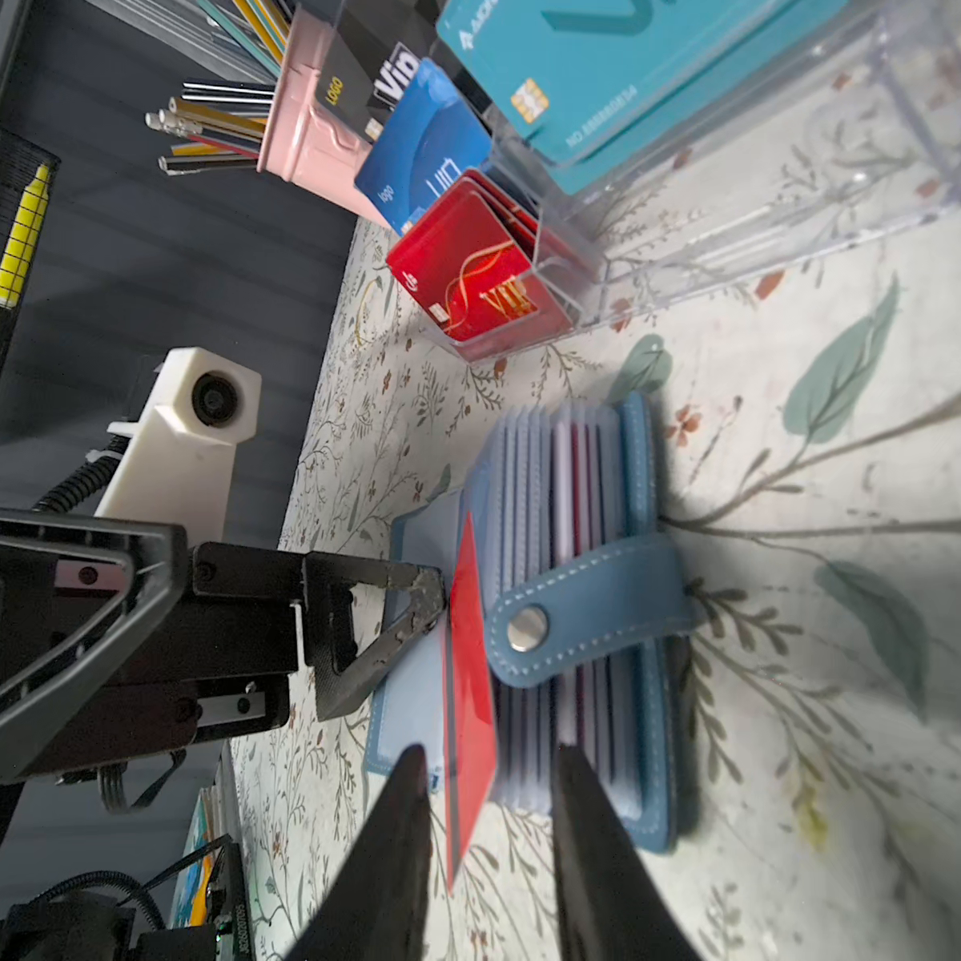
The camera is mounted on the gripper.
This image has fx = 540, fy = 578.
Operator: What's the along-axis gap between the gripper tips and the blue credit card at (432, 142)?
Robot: 6.0 inches
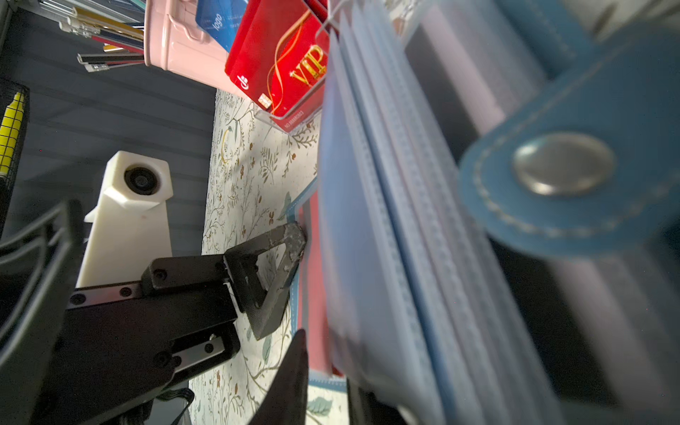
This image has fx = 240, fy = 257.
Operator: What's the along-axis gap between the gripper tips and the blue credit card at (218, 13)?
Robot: 5.0 inches
